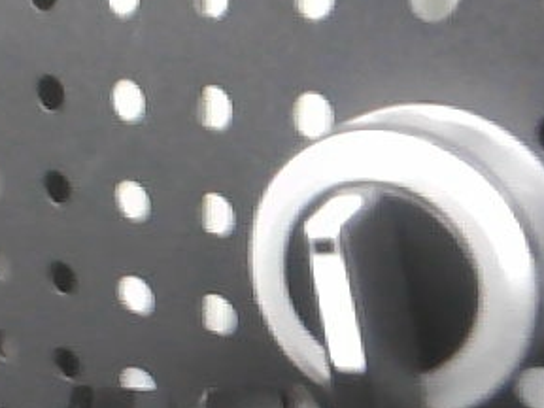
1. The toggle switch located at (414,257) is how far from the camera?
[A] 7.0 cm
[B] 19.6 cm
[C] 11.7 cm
[C] 11.7 cm
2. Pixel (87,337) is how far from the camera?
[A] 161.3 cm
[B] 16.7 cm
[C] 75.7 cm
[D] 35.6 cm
[B] 16.7 cm
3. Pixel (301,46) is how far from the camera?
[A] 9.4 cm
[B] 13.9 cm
[B] 13.9 cm
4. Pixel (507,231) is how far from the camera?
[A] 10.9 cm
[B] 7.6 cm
[A] 10.9 cm
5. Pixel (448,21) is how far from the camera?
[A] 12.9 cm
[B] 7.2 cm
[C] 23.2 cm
[A] 12.9 cm
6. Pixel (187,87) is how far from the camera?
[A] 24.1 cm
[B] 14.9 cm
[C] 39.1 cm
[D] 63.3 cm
[B] 14.9 cm
